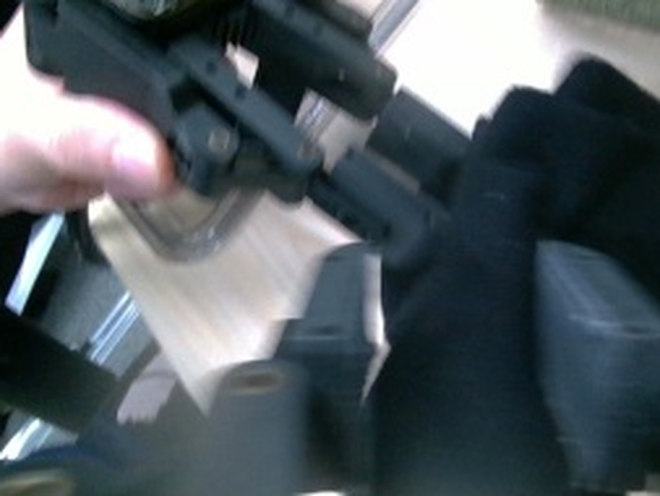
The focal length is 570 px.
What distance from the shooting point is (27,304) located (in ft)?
4.803

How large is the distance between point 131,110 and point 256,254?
92 mm

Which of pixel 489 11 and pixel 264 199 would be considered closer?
pixel 489 11

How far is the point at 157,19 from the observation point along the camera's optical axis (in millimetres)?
152

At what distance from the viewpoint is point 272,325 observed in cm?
21.4

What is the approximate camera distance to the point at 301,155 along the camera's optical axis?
0.490 feet

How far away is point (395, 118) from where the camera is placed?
17.4 cm

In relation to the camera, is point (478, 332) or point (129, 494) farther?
point (478, 332)

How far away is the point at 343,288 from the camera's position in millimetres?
83

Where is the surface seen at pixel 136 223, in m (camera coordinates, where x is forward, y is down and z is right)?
(0.289, -0.012, -0.092)

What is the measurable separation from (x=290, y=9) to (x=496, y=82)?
77 millimetres

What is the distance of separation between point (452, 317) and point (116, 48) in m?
0.109

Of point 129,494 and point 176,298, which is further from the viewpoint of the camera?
point 176,298

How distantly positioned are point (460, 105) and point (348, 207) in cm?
7.9

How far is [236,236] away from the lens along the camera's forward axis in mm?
249

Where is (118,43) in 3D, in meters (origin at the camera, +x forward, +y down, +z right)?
(0.146, -0.050, -0.051)

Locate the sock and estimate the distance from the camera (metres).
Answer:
[583,186], 0.094 metres

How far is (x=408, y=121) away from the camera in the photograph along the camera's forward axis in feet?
0.565
